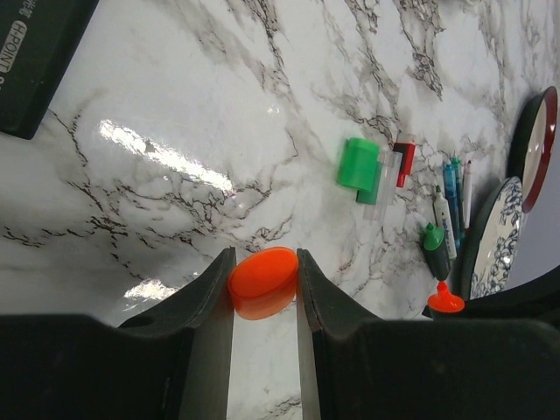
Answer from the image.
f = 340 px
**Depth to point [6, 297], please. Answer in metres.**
Approx. 0.110 metres

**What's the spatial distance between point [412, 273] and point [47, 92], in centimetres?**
Approx. 32.4 centimetres

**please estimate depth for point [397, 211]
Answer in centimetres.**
Approx. 28.9 centimetres

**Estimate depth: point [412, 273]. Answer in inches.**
Approx. 13.3 inches

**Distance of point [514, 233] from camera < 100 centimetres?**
Yep

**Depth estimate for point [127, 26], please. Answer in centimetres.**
Approx. 11.9 centimetres

